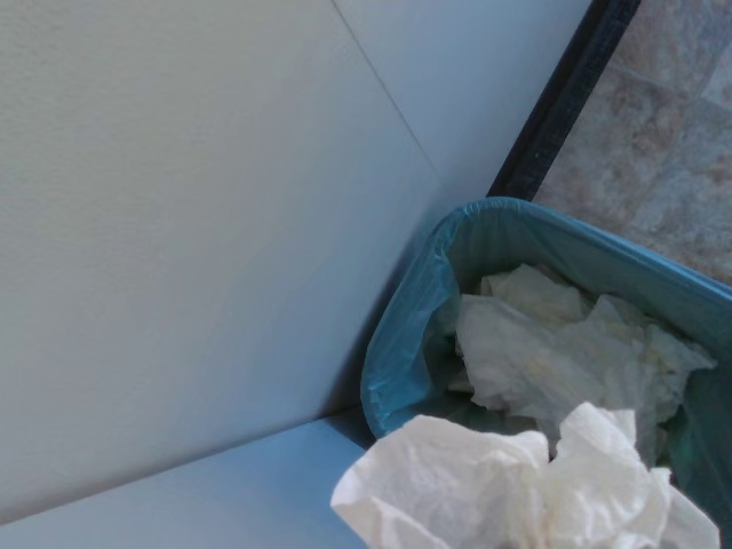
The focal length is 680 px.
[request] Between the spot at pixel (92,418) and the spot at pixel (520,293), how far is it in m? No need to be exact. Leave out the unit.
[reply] 0.57
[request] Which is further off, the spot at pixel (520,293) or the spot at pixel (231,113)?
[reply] spot at pixel (520,293)
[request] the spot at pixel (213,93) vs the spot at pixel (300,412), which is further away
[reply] spot at pixel (300,412)
